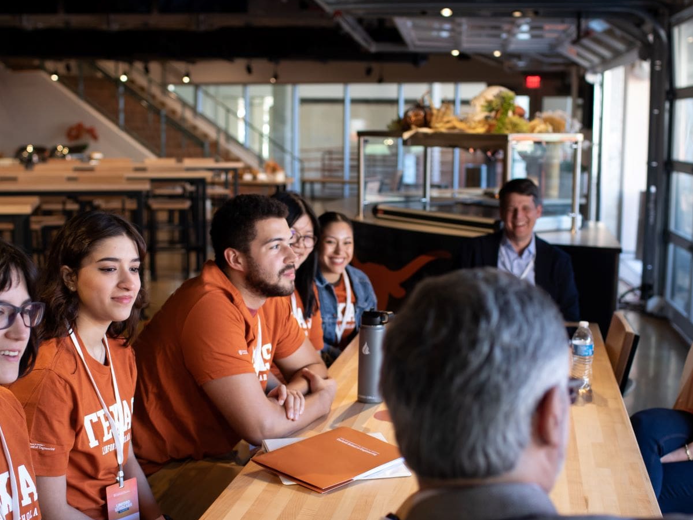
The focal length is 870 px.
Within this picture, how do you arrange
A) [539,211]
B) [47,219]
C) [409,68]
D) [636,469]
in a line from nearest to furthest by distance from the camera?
[636,469] < [539,211] < [47,219] < [409,68]

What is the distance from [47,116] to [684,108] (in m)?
14.5

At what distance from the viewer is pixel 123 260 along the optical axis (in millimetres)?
2210

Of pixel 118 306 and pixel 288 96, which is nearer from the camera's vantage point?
pixel 118 306

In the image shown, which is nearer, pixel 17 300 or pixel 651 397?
pixel 17 300

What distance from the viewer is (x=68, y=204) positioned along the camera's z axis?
32.8 ft

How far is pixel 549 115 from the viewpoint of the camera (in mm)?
5867

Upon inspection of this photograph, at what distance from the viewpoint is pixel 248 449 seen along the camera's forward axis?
3058mm

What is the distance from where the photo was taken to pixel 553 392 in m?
0.86

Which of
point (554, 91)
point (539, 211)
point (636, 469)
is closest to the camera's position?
point (636, 469)

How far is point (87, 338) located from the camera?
212cm

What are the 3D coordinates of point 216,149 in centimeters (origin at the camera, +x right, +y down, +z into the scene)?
(-264, -224, 1766)

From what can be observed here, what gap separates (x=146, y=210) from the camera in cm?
1143

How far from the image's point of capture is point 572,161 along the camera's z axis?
5.93m

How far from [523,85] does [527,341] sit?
14412 millimetres

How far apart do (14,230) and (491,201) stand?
136 inches

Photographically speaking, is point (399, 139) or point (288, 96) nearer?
point (399, 139)

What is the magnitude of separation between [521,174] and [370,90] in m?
12.9

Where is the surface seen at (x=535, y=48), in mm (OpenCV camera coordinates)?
(2283, -2552, 10604)

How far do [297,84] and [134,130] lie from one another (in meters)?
3.52

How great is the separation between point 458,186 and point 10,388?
6.49m

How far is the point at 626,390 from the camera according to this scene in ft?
10.9

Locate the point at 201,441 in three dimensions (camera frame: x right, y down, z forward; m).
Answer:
(-0.43, 0.54, 2.57)
